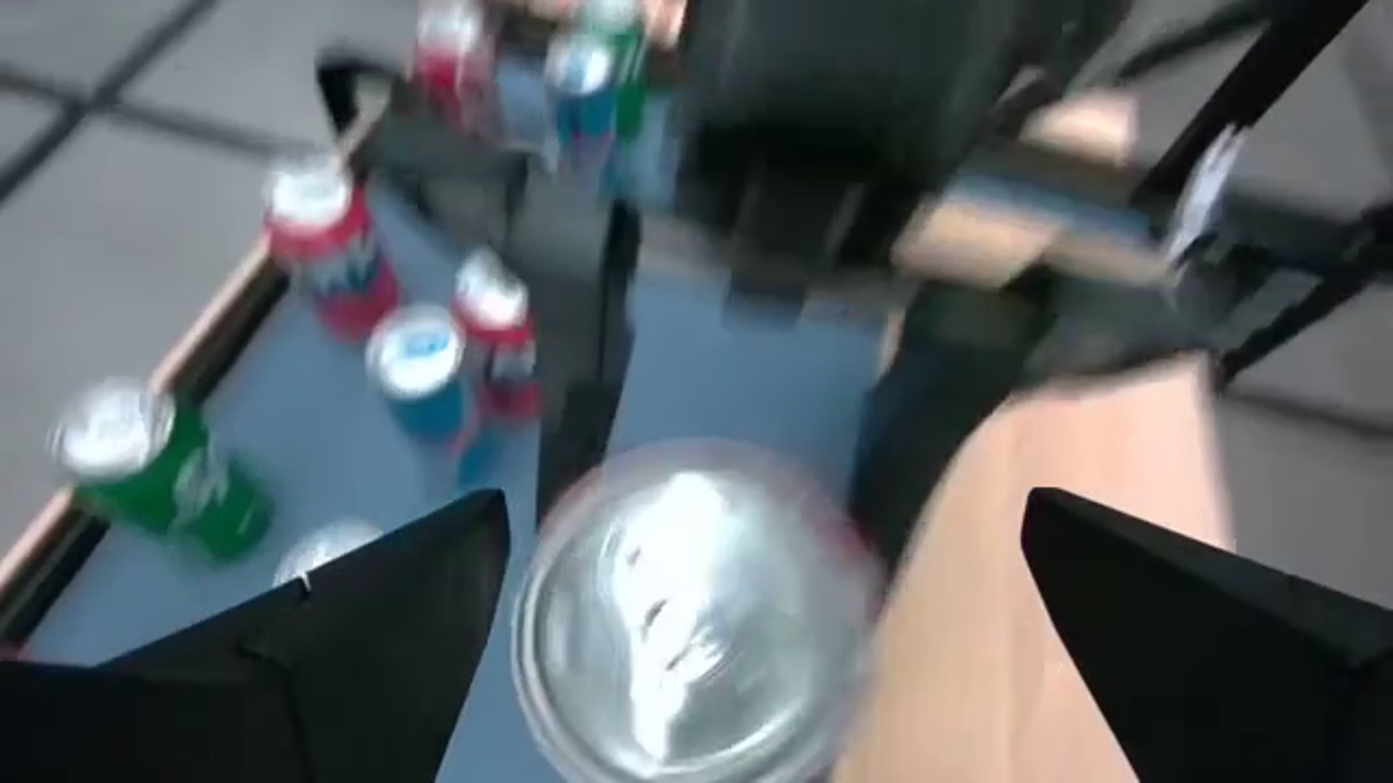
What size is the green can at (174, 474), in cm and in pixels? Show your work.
Actual span ≈ 13.0 cm
Edge pixels: (60, 417), (268, 521)
Span in pixels = √((268 − 60)² + (521 − 417)²) = 233 px
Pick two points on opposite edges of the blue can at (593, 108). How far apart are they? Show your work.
Actual span ≈ 5.3 cm
Edge pixels: (551, 108), (617, 108)
Span in pixels = 617 − 551 = 66 px
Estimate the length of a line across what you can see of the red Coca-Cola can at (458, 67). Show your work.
Actual span ≈ 6.5 cm
Edge pixels: (412, 69), (495, 67)
Span in pixels = √((495 − 412)² + (69 − 67)²) = 83 px
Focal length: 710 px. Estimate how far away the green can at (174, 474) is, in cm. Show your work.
Depth = focal length × actual span / span in pixels = 710 × 13.0 / 233 = 39.6 cm
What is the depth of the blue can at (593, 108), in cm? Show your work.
Depth = focal length × actual span / span in pixels = 710 × 5.3 / 66 = 57.0 cm
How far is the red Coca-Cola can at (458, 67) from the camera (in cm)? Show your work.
Depth = focal length × actual span / span in pixels = 710 × 6.5 / 83 = 55.6 cm
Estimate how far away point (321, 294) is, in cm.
48.8
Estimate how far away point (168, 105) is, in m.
1.725
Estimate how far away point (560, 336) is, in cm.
16.5
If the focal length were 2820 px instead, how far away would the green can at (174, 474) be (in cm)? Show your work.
Depth = focal length × actual span / span in pixels = 2820 × 13.0 / 233 = 157.3 cm
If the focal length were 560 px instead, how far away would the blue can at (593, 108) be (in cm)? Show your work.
Depth = focal length × actual span / span in pixels = 560 × 5.3 / 66 = 45.0 cm
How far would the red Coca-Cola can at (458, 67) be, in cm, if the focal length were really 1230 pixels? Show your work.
Depth = focal length × actual span / span in pixels = 1230 × 6.5 / 83 = 96.3 cm
